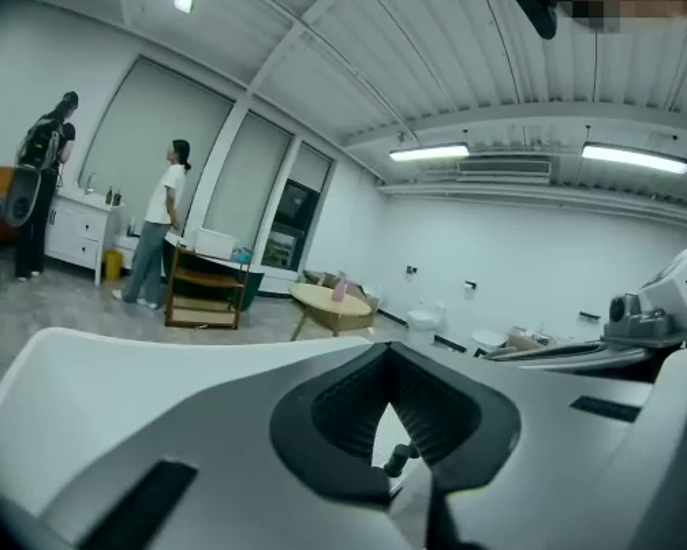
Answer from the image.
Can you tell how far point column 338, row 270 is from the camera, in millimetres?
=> 3925 mm
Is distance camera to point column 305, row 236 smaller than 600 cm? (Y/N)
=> Y
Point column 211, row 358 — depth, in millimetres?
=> 735 mm
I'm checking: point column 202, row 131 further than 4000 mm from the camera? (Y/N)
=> N
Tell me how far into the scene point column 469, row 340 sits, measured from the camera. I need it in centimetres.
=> 276.7 cm
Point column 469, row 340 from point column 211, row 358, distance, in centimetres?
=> 321.6 cm
